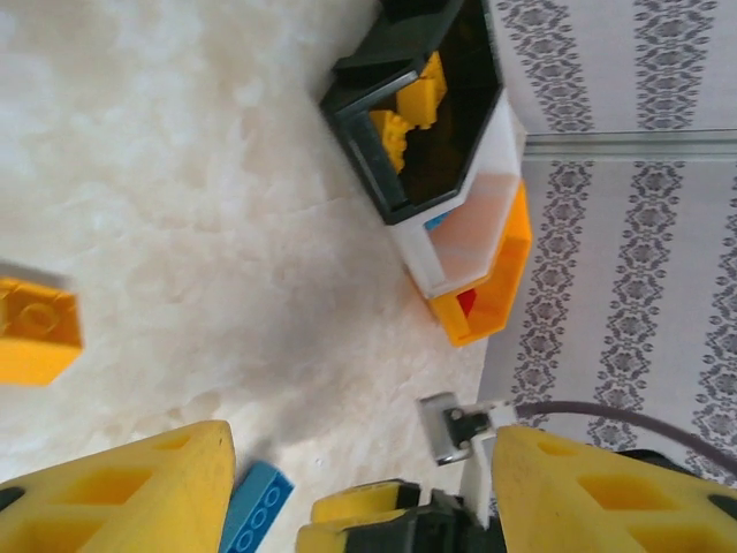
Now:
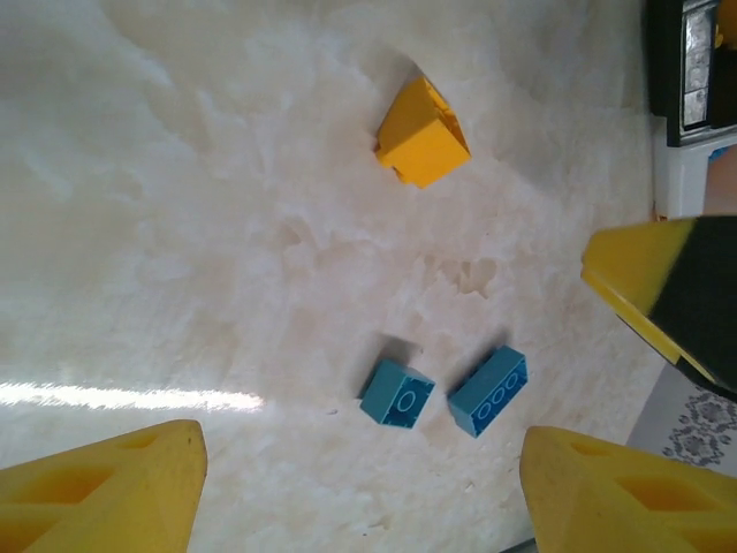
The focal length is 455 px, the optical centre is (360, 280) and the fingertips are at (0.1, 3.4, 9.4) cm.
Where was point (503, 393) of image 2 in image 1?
[265, 513]
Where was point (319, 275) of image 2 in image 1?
out of view
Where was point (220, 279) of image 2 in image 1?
out of view
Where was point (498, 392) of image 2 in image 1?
[258, 513]
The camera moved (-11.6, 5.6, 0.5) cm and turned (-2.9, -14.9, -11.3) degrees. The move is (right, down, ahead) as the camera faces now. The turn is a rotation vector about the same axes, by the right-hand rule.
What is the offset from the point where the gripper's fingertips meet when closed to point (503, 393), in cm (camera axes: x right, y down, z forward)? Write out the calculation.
In image 1: (265, 513)
Lens distortion: small
Without the rotation = (265, 513) rotated by (2.9, 14.9, 11.3) degrees = (346, 468)
Parallax in x = 346 - 503 = -157 px
Pixels from centre = 346 - 360 = -14 px
Depth = (focal length * move right - pixels from centre * move ahead) / parallax = (455 * (-11.6) - (-14) * 0.5) / (-157) = (-5278 - (-7)) / (-157) = -5271 / (-157) = 33.6 cm
Right of the camera = (x - centre x) * depth / focal length = (503 - 360) * 33.6 / 455 = 10.6 cm
Down from the camera = (y - centre y) * depth / focal length = (393 - 280) * 33.6 / 455 = 8.3 cm
Offset = (right, down, depth) - fingertips = (10.6, 8.3, 33.6) - (0.1, 3.4, 9.4) = (10.5, 4.9, 24.2) cm
If I closed now, would that point be between the fingertips? no
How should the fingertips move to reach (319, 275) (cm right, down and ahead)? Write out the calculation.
In image 1: out of view, so can't triangulate
Estimated depth: about 21.7 cm
Right of the camera = (x - centre x) * depth / focal length = (319 - 360) * 21.7 / 455 = -2.0 cm
Down from the camera = (y - centre y) * depth / focal length = (275 - 280) * 21.7 / 455 = -0.2 cm
Offset = (right, down, depth) - fingertips = (-2.0, -0.2, 21.7) - (0.1, 3.4, 9.4) = (-2.1, -3.6, 12.3) cm
If I closed now, would that point be between the fingertips? no
